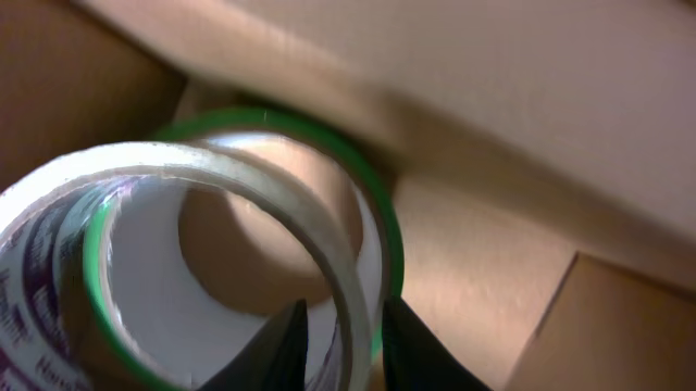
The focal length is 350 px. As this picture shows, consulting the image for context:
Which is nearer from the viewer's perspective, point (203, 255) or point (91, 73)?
point (91, 73)

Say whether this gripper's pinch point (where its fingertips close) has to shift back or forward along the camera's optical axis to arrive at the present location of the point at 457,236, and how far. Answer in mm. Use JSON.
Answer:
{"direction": "forward", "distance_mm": 59}

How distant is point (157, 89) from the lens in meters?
0.123

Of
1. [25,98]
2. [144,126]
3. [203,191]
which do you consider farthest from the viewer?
[203,191]

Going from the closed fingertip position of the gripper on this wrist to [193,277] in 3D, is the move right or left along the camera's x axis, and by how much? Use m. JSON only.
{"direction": "left", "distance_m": 0.064}

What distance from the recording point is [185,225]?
0.480 feet

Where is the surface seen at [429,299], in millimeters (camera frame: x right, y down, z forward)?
(37, 46, 155)

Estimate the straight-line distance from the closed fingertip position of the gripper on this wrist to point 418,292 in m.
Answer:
0.069

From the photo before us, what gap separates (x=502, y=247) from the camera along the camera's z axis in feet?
0.509

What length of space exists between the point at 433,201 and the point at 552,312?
0.073 m

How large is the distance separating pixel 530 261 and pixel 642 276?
1.53 inches

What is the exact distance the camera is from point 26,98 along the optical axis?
76 millimetres

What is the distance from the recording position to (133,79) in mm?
108

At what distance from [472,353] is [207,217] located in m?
0.131

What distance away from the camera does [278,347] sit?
0.066 metres

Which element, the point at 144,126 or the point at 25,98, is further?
the point at 144,126

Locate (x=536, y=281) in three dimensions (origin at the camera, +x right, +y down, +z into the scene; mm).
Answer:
(86, 39, 157)

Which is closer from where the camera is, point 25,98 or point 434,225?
point 25,98

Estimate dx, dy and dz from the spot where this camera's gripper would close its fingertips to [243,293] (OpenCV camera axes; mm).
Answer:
(-43, 8, 55)

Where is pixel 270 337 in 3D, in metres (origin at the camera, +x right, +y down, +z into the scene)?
(-0.015, 0.028, 0.069)

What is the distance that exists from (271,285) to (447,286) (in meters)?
0.077

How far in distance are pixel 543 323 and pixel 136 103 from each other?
18.4 cm

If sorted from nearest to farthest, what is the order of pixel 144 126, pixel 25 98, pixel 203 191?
pixel 25 98
pixel 144 126
pixel 203 191

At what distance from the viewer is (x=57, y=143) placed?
0.088m

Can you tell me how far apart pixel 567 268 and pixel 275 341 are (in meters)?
0.144

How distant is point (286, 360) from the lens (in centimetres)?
6.7

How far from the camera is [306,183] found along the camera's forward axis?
14.7 cm
